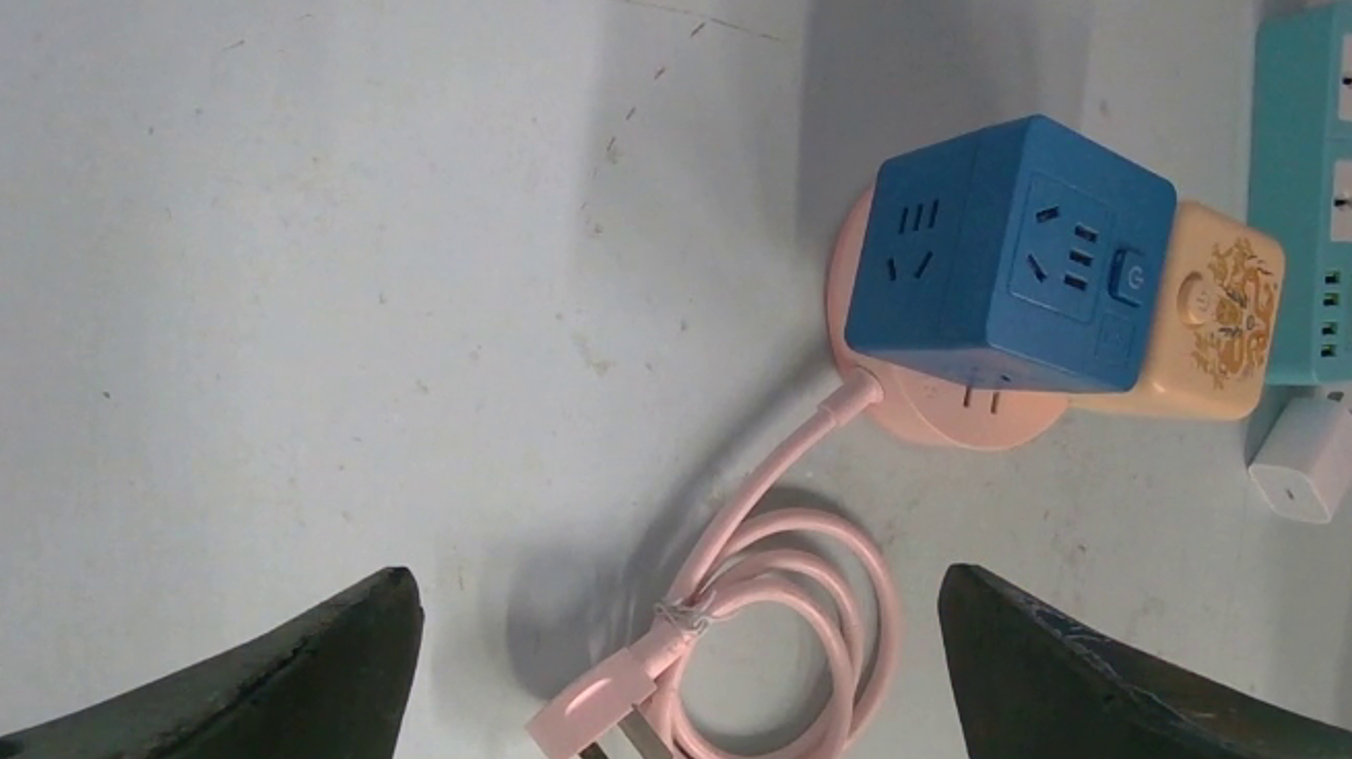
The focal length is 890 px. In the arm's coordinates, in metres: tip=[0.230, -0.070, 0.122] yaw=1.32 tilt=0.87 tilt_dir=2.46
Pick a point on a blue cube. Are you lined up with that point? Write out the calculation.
Blue cube: pixel (1018, 232)
Where the gripper would land if lowered vertically: (501, 498)
Offset right in the picture ≈ 0.107 m
Offset up in the picture ≈ 0.070 m
Picture right, in the arm's axes = (cos(yaw), sin(yaw)) = (cos(1.32), sin(1.32)) = (0.248, 0.969)
Picture up, in the arm's axes = (-sin(yaw), cos(yaw)) = (-0.969, 0.248)
Move = offset right * picture right + offset up * picture up = 0.107 * (0.248, 0.969) + 0.070 * (-0.969, 0.248) = (-0.041, 0.121) m
New position = tip + move = (0.230, -0.070) + (-0.041, 0.121) = (0.189, 0.051) m
Distance to move = sqrt((-0.041)^2 + 0.121^2) = 0.128 m
Lined up (within 0.02 m)? 0.128 >= 0.02, so no
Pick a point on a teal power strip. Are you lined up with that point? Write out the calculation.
Teal power strip: pixel (1328, 46)
Where the gripper would land if lowered vertically: (501, 498)
Offset right in the picture ≈ 0.340 m
Offset up in the picture ≈ 0.170 m
Picture right, in the arm's axes = (cos(yaw), sin(yaw)) = (cos(1.32), sin(1.32)) = (0.248, 0.969)
Picture up, in the arm's axes = (-sin(yaw), cos(yaw)) = (-0.969, 0.248)
Move = offset right * picture right + offset up * picture up = 0.340 * (0.248, 0.969) + 0.170 * (-0.969, 0.248) = (-0.080, 0.372) m
New position = tip + move = (0.230, -0.070) + (-0.080, 0.372) = (0.150, 0.302) m
Distance to move = sqrt((-0.080)^2 + 0.372^2) = 0.381 m
Lined up (within 0.02 m)? 0.381 >= 0.02, so no
